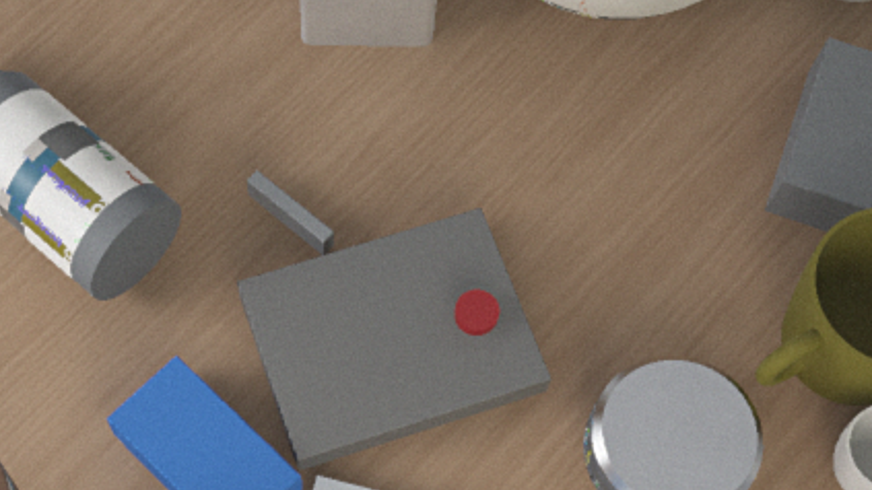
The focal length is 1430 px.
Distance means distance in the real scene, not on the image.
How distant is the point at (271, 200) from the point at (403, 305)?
0.093 m.
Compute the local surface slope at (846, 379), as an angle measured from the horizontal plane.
84°.
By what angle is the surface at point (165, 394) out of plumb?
90°.
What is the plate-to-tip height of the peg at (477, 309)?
0.007 m.
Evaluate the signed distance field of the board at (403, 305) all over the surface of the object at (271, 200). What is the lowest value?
0.008 m.
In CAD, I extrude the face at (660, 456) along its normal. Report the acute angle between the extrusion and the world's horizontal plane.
90°.
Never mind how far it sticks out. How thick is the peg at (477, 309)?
0.023 m.
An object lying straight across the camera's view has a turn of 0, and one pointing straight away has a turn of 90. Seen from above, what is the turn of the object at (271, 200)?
40°.
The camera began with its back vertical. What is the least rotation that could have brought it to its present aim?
65°.
